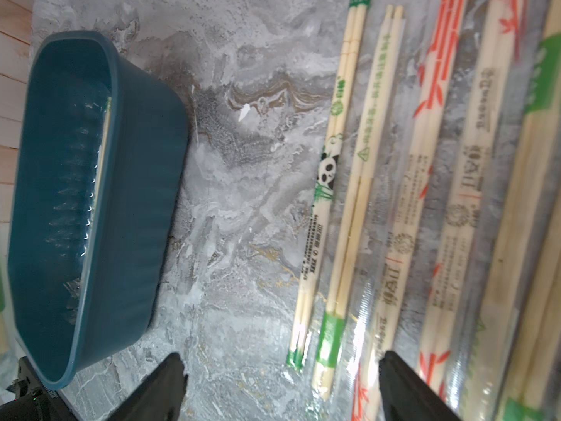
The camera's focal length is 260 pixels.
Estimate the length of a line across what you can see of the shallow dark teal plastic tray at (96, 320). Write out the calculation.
Physical size ≈ 20.2 cm
Edges: (72, 377), (116, 51)
Size in pixels = √((116 - 72)² + (377 - 51)²) = 329 px
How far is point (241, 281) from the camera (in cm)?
18.5
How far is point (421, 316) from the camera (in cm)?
12.7
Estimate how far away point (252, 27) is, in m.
0.18
